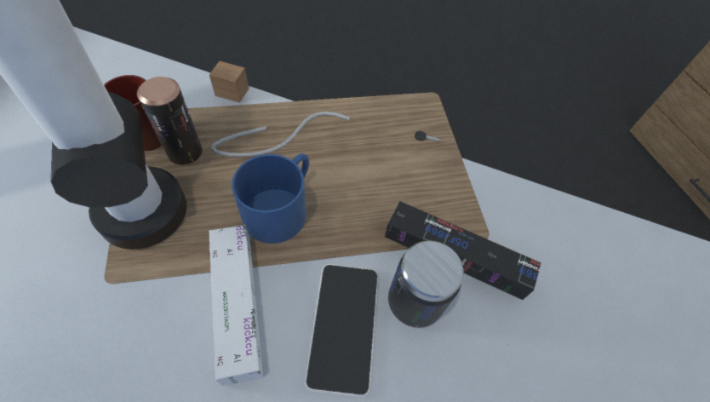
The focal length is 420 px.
[request] Depth of the block at x=229, y=82 from the viewer, in inches? Round it. Leave out the unit.
[reply] 27
[request] Which is nearer to us in this shot, the jar at x=425, y=284 or the can at x=170, y=119?
[reply] jar
[request] Answer this for the image: point x=61, y=55 closer to the camera than the box at x=234, y=307? Reply YES or NO.
[reply] YES
[request] Find the depth of point x=403, y=267. (Unit: inches) Round it. Leave out the unit.
[reply] 18
[request] Point x=249, y=262 is how far from the camera, in inches? Round it. Leave out the unit.
[reply] 21
[request] Any idea how far the block at x=229, y=82 is from the jar at x=425, y=284, in inches? Round it. Leave out the unit.
[reply] 18
[request] What distance separates point x=174, y=182 from the camera, in inches? Round it. Leave out the unit.
[reply] 23
[request] Report the point-to-point distance between the can at x=170, y=119 and the box at x=234, y=307. (Unit: inches) Round it. Leave out the unit.
[reply] 10
